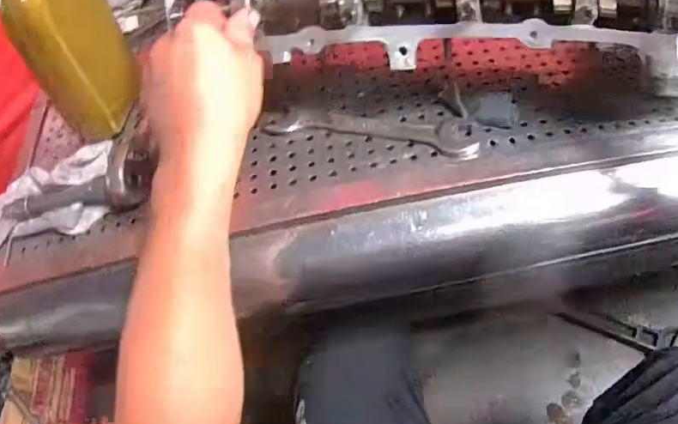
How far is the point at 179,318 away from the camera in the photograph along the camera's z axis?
0.31 meters

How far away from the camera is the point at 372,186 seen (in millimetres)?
408

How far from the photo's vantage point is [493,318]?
0.89 m

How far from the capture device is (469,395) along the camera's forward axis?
2.936 feet

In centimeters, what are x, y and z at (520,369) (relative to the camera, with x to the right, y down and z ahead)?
(33.0, 28.2, 88.9)

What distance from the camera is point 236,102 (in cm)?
32.2

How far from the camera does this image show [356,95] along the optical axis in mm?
480

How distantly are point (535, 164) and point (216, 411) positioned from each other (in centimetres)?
29.4

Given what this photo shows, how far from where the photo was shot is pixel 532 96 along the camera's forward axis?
1.456ft

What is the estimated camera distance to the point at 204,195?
12.43 inches

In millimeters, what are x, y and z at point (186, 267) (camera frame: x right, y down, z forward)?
(-93, 32, 314)

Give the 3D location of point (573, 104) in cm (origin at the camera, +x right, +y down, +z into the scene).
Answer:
(20.6, -10.0, 43.1)

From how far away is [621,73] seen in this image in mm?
453
